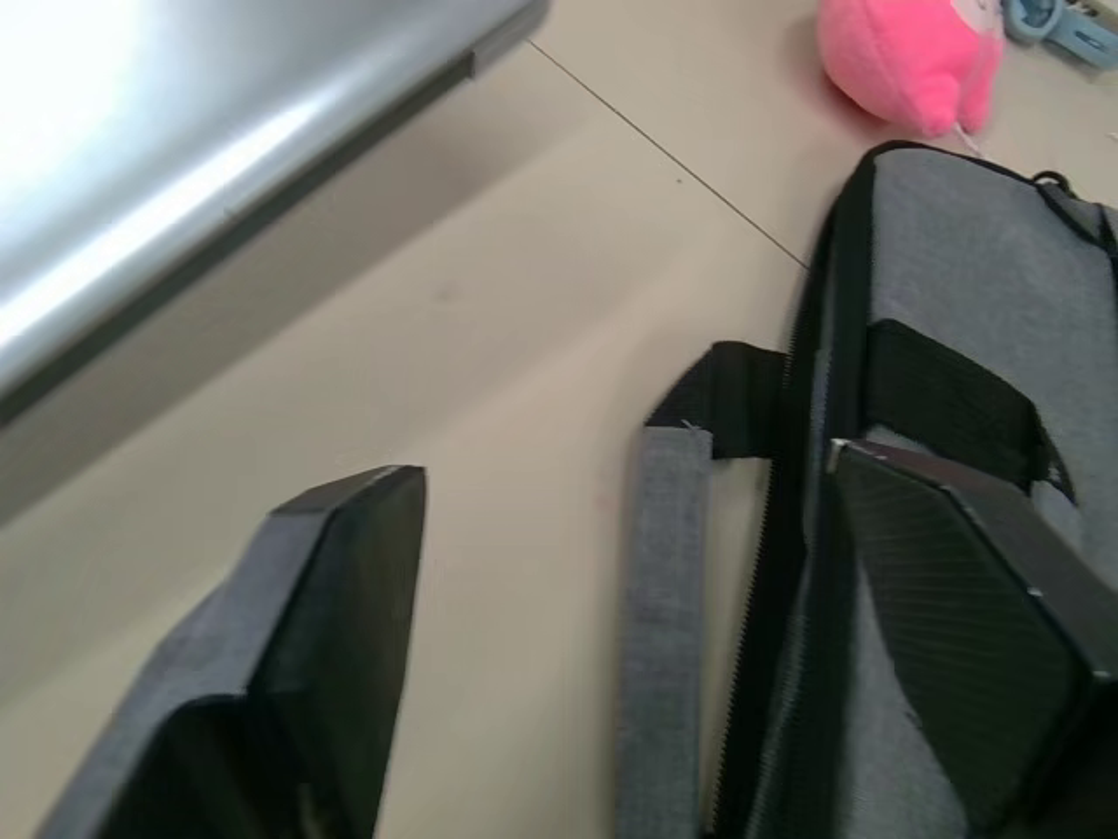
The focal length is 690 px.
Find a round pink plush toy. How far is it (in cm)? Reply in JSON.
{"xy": [917, 62], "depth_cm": 26.1}
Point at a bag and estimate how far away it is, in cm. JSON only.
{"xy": [930, 642], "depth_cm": 7.8}
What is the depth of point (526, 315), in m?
0.208
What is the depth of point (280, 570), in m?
0.065
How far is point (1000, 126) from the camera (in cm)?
32.2
